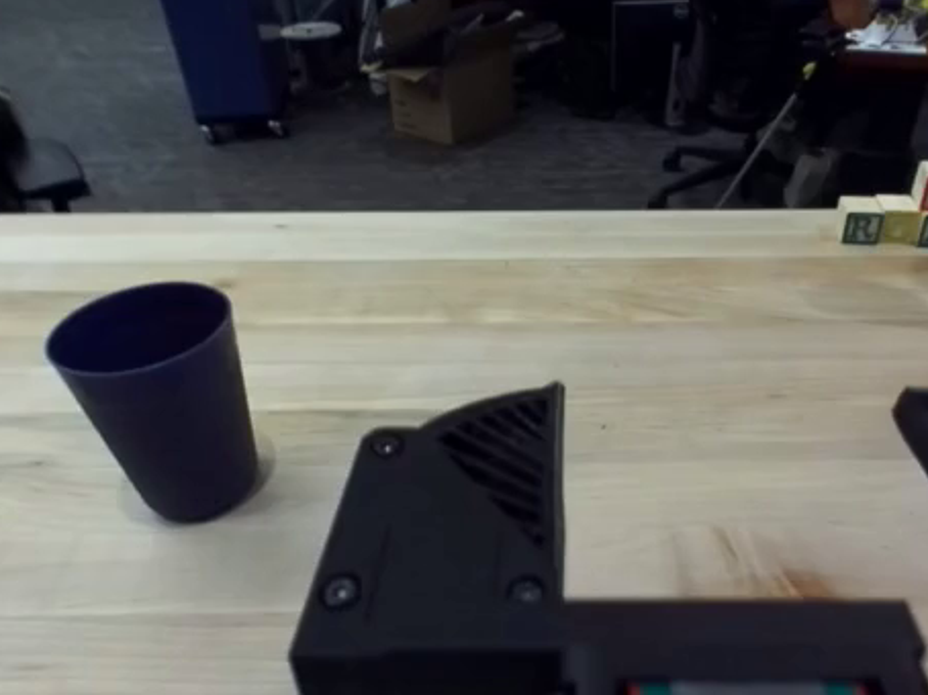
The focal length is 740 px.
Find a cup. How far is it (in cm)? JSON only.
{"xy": [154, 401], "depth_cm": 31.6}
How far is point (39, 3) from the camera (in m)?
3.77
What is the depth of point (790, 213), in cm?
57.9
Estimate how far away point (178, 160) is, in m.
2.40
